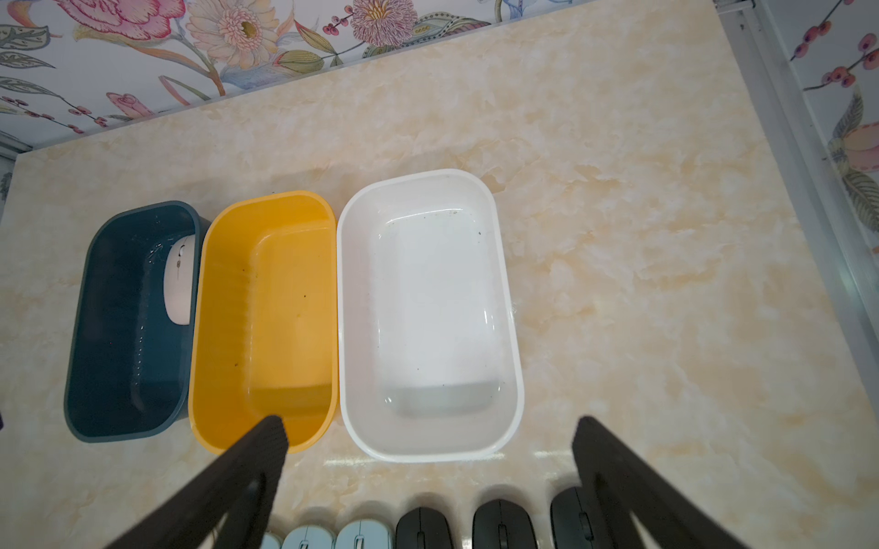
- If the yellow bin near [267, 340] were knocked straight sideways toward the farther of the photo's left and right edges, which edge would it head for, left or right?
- right
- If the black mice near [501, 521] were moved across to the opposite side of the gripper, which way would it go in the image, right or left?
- left
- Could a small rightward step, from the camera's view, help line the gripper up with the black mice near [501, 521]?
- yes
